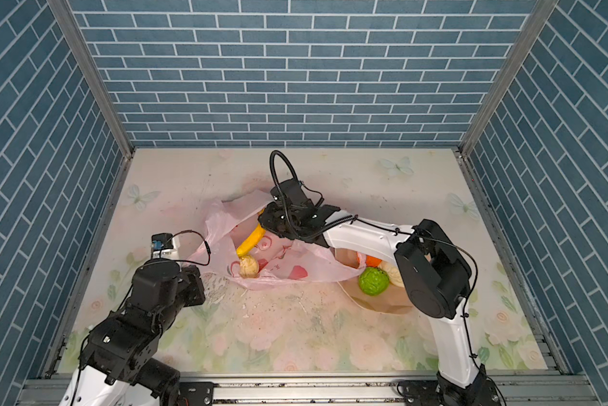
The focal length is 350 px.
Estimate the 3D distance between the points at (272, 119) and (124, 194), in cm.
52.7
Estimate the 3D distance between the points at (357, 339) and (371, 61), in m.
0.741
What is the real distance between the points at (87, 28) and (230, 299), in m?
0.803
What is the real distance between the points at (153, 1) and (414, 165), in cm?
93.0
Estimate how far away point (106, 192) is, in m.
1.144
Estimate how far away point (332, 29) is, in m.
0.938
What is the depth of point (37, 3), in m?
0.822
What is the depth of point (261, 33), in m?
0.944
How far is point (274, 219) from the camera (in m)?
0.848
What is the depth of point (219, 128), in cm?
120.7
